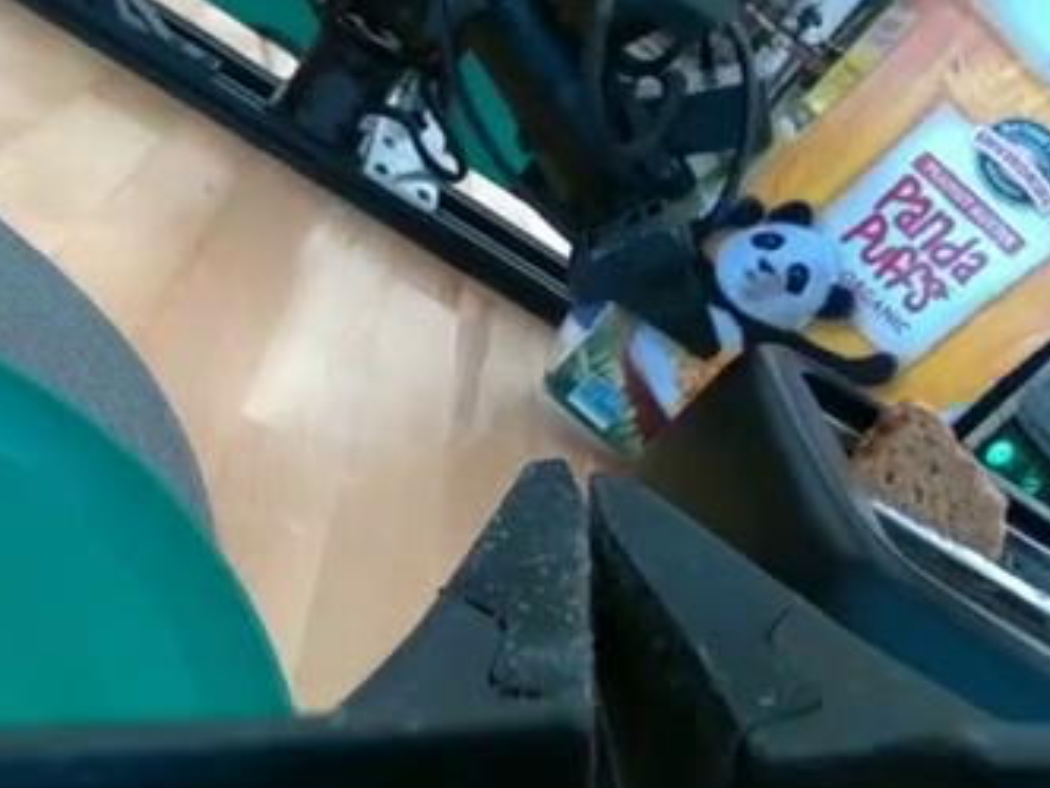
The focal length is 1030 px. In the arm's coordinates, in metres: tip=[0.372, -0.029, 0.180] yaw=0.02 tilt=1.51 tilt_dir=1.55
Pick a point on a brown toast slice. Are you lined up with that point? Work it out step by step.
Brown toast slice: pixel (928, 466)
Spot straight below the gripper: below the image
Gap right in the image ≈ 0.158 m
Gap up in the image ≈ 0.180 m
Image right, in the arm's axes = (cos(yaw), sin(yaw)) = (cos(0.02), sin(0.02)) = (1.000, 0.020)
Image up, in the arm's axes = (-sin(yaw), cos(yaw)) = (-0.020, 1.000)
Move = gap right * image right + gap up * image up = 0.158 * (1.000, 0.020) + 0.180 * (-0.020, 1.000) = (0.154, 0.183) m
Goal = tip + move = (0.372, -0.029) + (0.154, 0.183) = (0.526, 0.154) m
Distance to move = sqrt(0.154^2 + 0.183^2) = 0.239 m
Lined up (within 0.02 m)? 0.239 >= 0.02, so no
